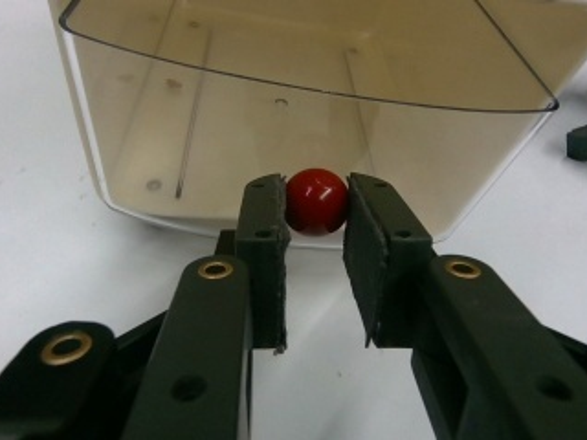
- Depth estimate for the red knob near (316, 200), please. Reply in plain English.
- I'd estimate 10.4 cm.
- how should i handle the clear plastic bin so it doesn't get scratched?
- lift it gently by its sides and avoid dragging it or scraping it with anything hard.
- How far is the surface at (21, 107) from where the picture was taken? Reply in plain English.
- The camera is 17.9 cm from the surface at (21, 107).
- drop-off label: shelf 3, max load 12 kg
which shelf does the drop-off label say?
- it says shelf 3.
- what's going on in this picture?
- a dark gripper is holding a shiny red ball in front of a clear plastic bin on a white surface.
